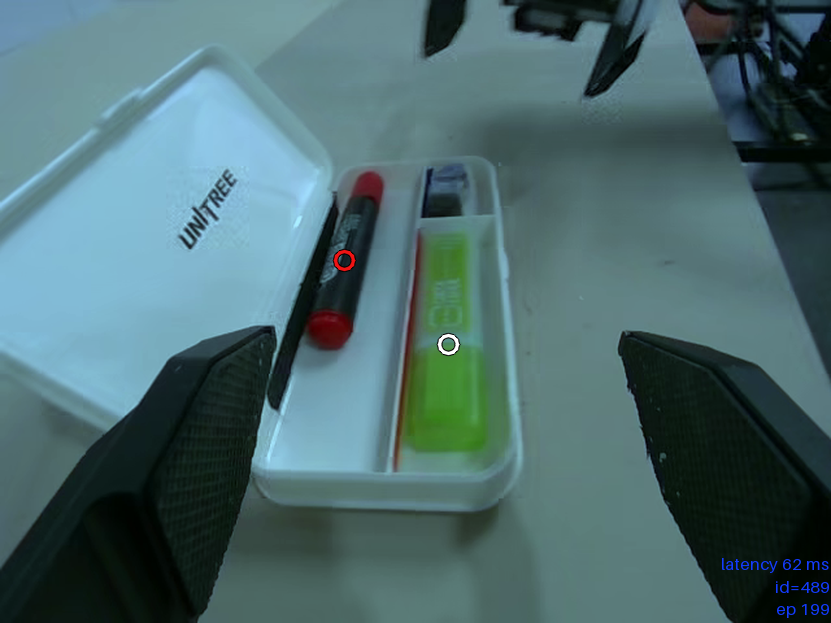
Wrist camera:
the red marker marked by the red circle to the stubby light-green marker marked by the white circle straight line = 0.07 metres
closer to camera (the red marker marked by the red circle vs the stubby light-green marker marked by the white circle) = the stubby light-green marker
